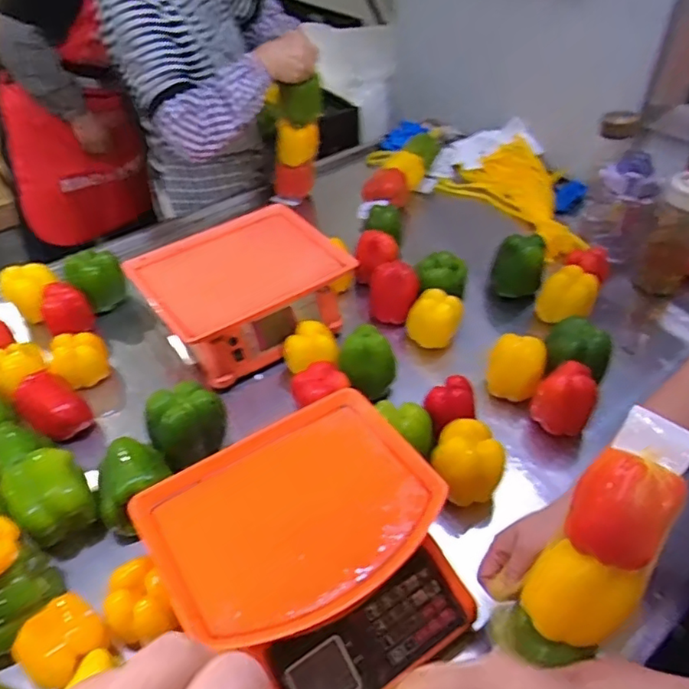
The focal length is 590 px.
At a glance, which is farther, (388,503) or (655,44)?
(655,44)

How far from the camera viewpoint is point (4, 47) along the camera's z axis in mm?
1547

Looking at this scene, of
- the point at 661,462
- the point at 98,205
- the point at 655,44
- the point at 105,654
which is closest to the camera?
the point at 661,462

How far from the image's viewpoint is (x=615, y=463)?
1.591ft

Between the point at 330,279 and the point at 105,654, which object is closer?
the point at 105,654

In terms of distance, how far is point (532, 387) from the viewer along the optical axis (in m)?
0.861

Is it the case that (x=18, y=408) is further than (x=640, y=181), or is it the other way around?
(x=640, y=181)

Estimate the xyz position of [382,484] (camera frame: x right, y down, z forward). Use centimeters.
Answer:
(4.2, 15.3, 64.3)

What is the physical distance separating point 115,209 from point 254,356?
49.09 inches

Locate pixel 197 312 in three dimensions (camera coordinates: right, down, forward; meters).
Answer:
(-0.221, -0.048, 0.884)

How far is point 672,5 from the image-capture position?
117.9cm

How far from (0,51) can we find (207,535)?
1570 mm

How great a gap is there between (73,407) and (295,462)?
358mm

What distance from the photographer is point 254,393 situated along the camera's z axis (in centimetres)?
95.5

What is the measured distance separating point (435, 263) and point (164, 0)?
69.1 cm

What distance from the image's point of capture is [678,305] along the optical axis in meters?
1.154

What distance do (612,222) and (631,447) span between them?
826mm

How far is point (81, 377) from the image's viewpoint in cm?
90.0

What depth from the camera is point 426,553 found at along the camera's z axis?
2.028 ft

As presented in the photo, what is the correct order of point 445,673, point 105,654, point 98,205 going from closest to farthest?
point 445,673
point 105,654
point 98,205

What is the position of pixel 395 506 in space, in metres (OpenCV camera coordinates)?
(0.054, 0.172, 0.621)

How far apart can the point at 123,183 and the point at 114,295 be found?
97.6 cm

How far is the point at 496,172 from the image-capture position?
152.6 centimetres
